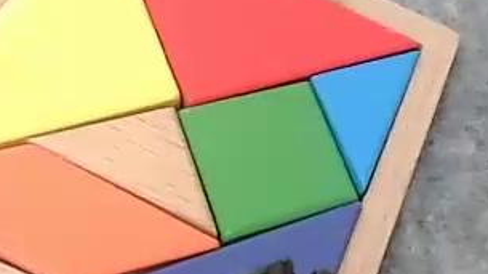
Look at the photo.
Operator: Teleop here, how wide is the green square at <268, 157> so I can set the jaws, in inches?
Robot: Maybe 1.4 inches.
